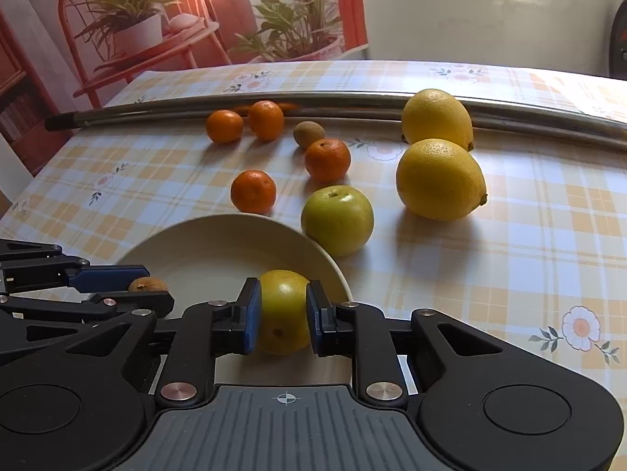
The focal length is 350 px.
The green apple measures 1.8 inches across.
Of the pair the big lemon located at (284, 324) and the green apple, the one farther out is the green apple.
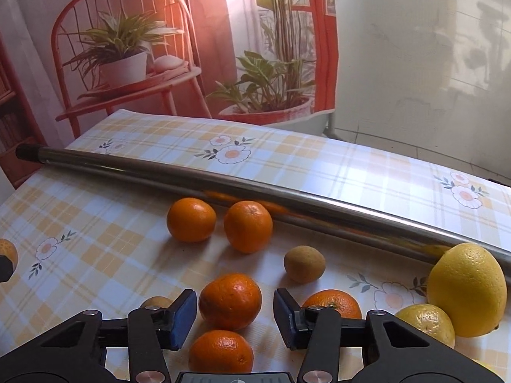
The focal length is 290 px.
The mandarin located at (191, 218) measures 1.5 inches across.
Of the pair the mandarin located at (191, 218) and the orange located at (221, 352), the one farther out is the mandarin.
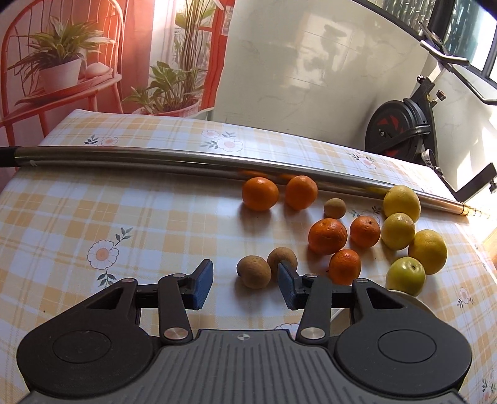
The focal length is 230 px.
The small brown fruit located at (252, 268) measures 1.0 inches across.
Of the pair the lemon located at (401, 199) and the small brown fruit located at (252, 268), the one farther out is the lemon.
